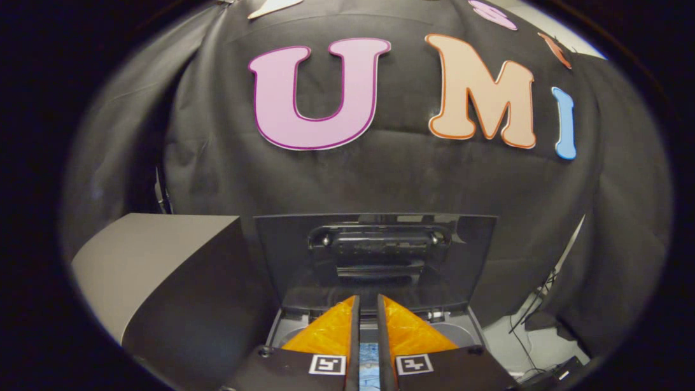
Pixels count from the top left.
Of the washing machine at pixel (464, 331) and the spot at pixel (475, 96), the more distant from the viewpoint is the spot at pixel (475, 96).
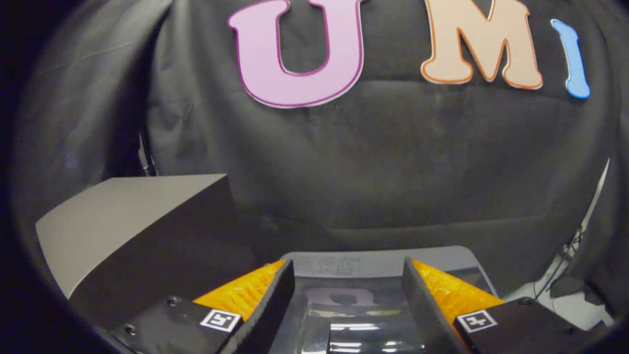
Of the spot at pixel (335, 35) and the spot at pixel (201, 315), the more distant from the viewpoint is the spot at pixel (335, 35).
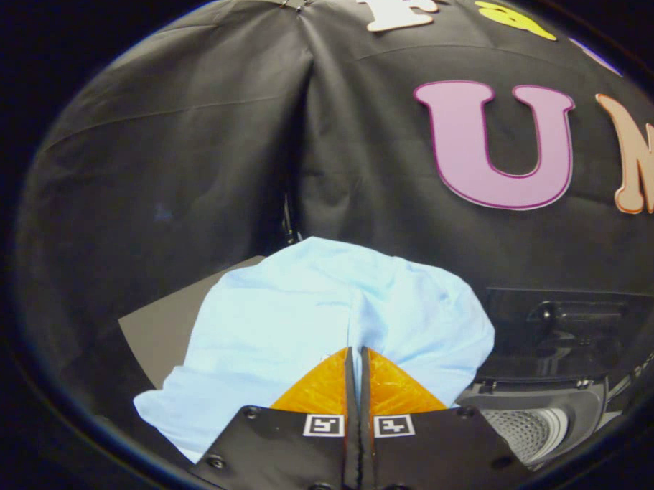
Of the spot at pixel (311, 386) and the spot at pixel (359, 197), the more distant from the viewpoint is the spot at pixel (359, 197).
